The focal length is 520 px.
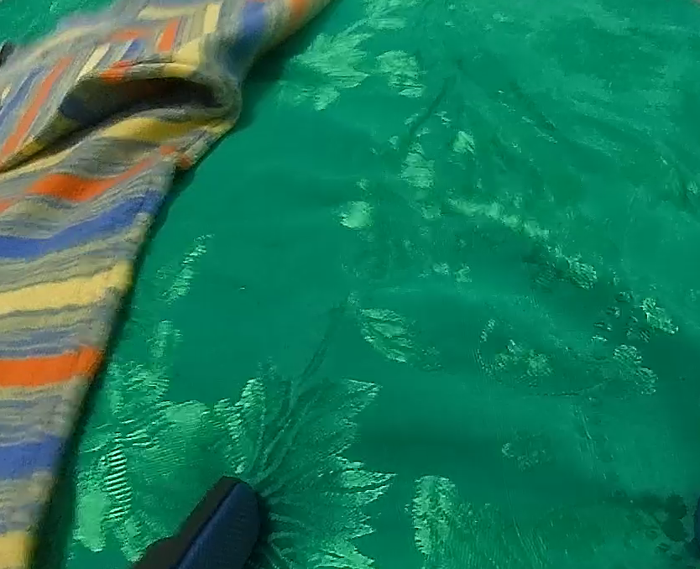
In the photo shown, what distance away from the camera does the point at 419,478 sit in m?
0.10

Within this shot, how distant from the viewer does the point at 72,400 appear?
119 millimetres

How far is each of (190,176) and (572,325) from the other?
131mm

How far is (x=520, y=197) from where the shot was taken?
0.14 m

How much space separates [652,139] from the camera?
0.15 metres

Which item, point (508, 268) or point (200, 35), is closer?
point (508, 268)

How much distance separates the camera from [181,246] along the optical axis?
148 mm

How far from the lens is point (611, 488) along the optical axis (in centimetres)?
8.8

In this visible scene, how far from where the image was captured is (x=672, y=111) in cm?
16.2

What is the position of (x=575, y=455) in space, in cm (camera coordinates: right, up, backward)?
(4.5, -3.5, -9.3)

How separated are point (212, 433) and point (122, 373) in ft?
0.11

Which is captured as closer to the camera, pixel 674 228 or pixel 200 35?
pixel 674 228

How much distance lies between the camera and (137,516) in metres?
0.10

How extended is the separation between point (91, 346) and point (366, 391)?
77 mm

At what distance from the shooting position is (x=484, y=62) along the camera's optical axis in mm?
190

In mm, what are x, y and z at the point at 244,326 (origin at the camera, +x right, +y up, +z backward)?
(-26, -10, -125)

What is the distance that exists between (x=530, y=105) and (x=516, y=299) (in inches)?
3.49

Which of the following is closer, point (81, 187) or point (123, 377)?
point (123, 377)

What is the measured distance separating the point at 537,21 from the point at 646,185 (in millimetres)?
128

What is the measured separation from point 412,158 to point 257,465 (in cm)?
10.0

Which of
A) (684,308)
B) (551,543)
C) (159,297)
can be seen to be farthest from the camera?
(159,297)

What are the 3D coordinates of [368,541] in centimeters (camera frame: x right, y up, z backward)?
(0.2, -5.0, -9.3)

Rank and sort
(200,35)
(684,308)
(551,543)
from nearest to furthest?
(551,543) < (684,308) < (200,35)
